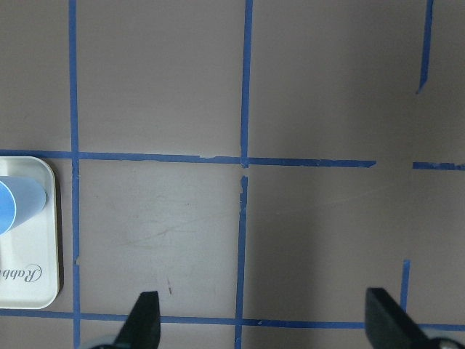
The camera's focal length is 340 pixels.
### How do I reposition the tool tip sideways and up or down so it's aimed at the IKEA cup located at (x=22, y=194)?
left by 11.0in, up by 0.2in

### Tell me the distance from the camera to the IKEA cup located at (x=22, y=194).
16.5in

